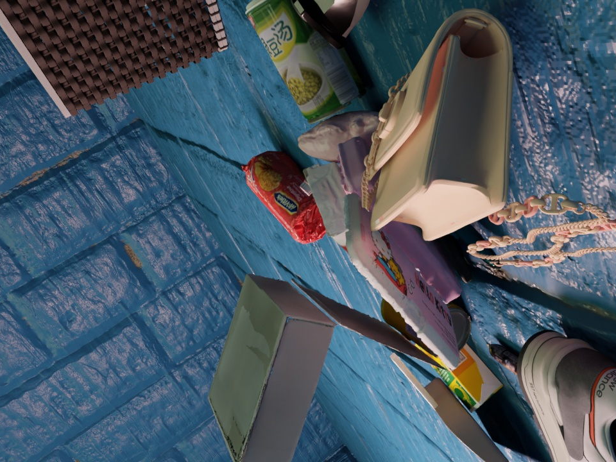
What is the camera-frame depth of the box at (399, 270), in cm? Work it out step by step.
Edges: (340, 146), (452, 370)
Real span across the line of sight ≈ 23.1 cm
Span in pixels = √((452 - 340)² + (370 - 146)²) = 250 px
Focal length ≈ 590 px
Distance from the camera = focal length · real span / span in pixels = 590 · 23.1 / 250 = 54.5 cm
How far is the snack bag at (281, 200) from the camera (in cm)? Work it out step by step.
Edges: (255, 155), (323, 237)
Real span across the line of sight ≈ 16.4 cm
Span in pixels = √((323 - 255)² + (237 - 155)²) = 107 px
Distance from the camera = focal length · real span / span in pixels = 590 · 16.4 / 107 = 90.4 cm
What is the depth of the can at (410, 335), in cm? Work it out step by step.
Edges: (382, 317), (470, 322)
Real span across the line of sight ≈ 10.9 cm
Span in pixels = √((470 - 382)² + (322 - 317)²) = 88 px
Distance from the camera = focal length · real span / span in pixels = 590 · 10.9 / 88 = 73.1 cm
